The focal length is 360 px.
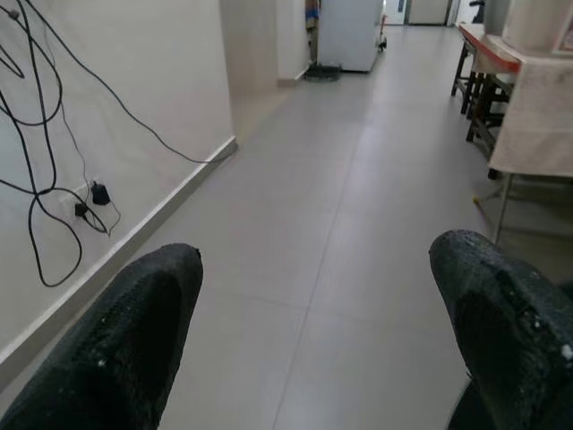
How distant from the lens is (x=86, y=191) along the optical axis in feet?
3.200

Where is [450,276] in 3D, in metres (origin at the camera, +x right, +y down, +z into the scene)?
(0.039, 0.016, 0.087)

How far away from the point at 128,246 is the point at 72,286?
22.0 cm

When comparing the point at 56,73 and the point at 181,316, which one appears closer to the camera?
the point at 181,316

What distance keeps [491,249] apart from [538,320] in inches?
0.99

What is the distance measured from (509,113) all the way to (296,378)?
730 mm

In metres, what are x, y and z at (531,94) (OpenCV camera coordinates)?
(0.464, -0.220, 0.689)

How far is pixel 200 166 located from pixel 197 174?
0.049 m

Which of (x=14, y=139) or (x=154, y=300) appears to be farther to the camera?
(x=14, y=139)

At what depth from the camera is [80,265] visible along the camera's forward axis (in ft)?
3.273

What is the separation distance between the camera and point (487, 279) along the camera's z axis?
0.075 m

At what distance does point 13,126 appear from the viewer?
0.749 meters

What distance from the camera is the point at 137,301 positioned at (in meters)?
0.069

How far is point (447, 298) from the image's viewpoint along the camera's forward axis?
9.1 cm

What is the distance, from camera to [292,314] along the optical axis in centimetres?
98.9

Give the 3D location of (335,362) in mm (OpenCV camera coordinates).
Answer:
(116, 367, 878)

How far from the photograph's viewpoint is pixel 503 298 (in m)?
0.069

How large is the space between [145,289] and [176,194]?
1380 mm

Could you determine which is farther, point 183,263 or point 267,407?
point 267,407

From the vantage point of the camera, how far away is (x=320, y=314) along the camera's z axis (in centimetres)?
98.7
